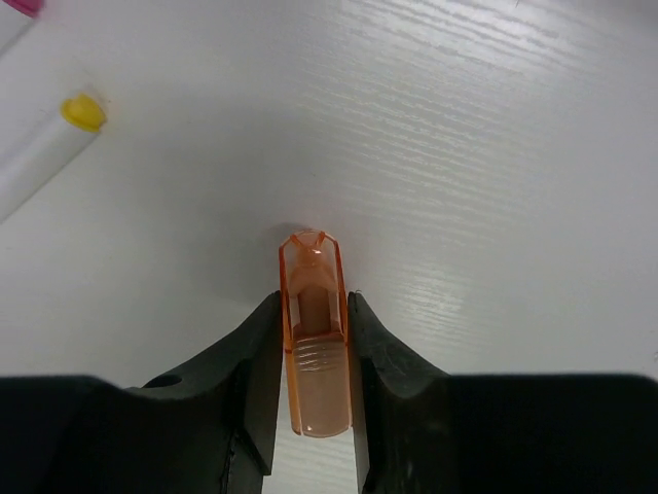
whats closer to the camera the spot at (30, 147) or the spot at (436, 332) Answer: The spot at (30, 147)
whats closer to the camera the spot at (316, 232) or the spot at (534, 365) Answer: The spot at (316, 232)
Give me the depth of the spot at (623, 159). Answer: Around 139 mm
